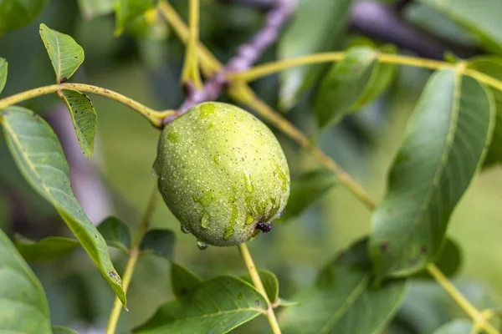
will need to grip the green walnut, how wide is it 4.3 cm
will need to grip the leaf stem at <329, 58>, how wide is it 0.3 cm
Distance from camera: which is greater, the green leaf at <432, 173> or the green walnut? The green leaf
